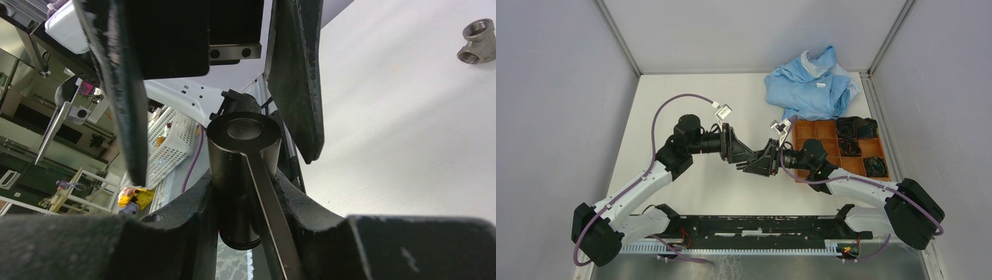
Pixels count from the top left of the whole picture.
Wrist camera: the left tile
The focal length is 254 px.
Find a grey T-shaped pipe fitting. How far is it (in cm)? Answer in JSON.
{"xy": [477, 41], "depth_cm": 28.0}
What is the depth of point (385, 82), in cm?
39.3
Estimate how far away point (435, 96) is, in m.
0.32
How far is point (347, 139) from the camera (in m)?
0.39
